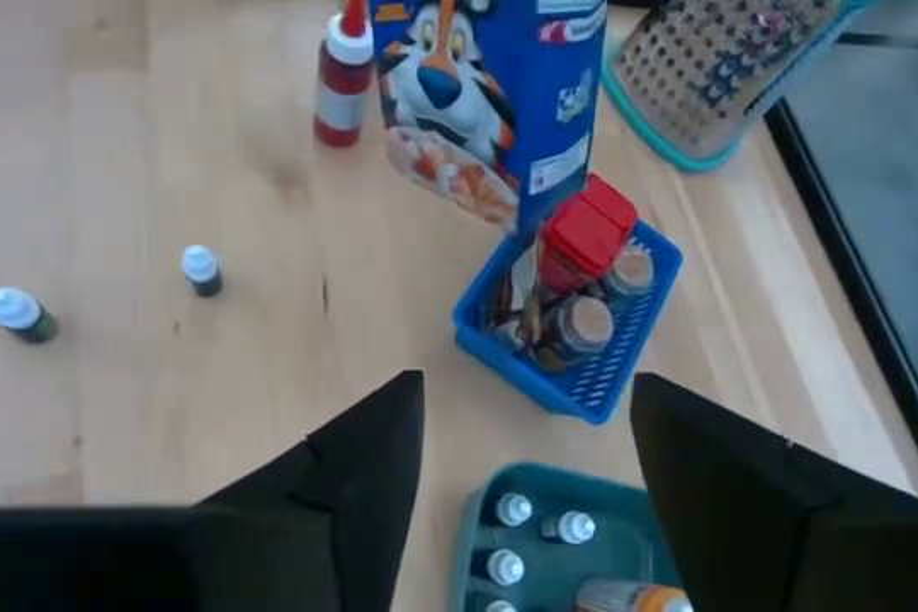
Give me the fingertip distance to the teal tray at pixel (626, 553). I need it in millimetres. 303
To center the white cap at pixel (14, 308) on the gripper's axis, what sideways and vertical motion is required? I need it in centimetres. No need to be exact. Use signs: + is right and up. (-24, -4)
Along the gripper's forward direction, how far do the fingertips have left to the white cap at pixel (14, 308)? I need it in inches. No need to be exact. 6
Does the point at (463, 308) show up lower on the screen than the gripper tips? no
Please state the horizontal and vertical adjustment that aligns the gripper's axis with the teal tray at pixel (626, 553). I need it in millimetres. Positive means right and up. (84, -225)
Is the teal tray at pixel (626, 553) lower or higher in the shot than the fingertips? lower
